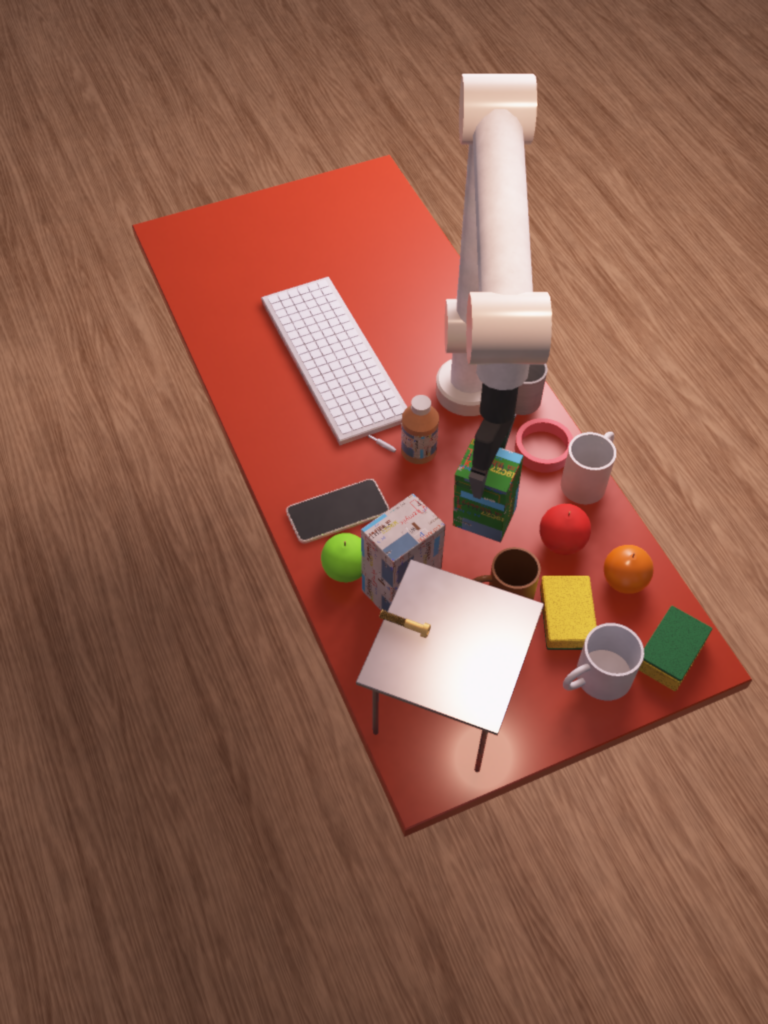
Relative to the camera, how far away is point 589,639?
58.26 inches

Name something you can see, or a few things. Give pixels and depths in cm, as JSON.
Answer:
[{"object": "box", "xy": [493, 499], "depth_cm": 145.4}, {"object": "mug", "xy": [611, 657], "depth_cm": 152.8}]

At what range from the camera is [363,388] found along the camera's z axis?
5.898 ft

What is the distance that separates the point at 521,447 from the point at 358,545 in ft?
1.10

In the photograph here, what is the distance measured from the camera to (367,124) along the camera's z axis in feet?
11.53

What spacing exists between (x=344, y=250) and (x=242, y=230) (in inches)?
7.94

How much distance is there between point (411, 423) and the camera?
1659 millimetres

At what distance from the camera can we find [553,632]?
4.989ft

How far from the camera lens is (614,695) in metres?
1.48

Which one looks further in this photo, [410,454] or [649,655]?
[410,454]

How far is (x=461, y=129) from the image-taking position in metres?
1.38

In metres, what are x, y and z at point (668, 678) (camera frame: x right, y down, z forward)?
(0.392, 0.230, 1.487)

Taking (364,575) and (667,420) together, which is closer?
(364,575)

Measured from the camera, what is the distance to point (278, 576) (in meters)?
2.53

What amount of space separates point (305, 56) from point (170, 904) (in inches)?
112.29

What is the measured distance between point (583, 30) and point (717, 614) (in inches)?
93.13

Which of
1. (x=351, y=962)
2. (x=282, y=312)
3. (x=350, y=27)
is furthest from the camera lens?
(x=350, y=27)

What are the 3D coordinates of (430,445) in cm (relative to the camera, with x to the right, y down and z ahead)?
(7.3, -10.5, 169.5)
